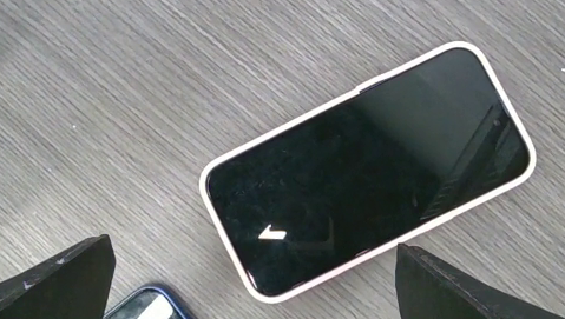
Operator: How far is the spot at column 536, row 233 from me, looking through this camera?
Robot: 25.2 cm
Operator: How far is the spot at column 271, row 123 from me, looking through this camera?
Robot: 26.0 cm
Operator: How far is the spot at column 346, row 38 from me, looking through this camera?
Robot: 26.4 cm
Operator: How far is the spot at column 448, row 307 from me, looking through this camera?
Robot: 10.7 cm
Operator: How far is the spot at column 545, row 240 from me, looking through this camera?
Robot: 25.2 cm
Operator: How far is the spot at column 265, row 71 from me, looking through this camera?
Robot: 26.3 cm
